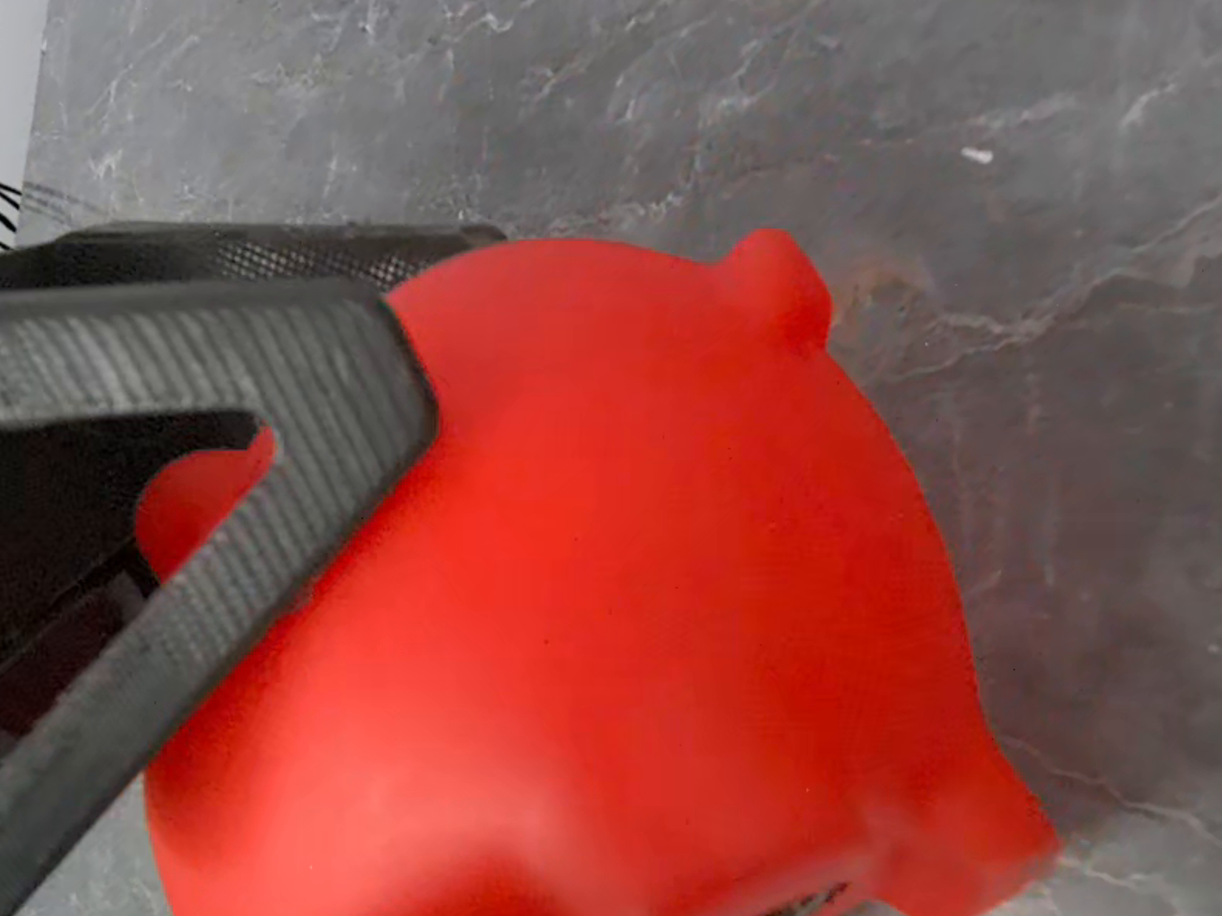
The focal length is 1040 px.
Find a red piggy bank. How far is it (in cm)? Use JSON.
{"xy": [597, 734], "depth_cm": 9.8}
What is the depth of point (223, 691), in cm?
10.4
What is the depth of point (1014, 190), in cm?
16.5
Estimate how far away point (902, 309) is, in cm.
17.6
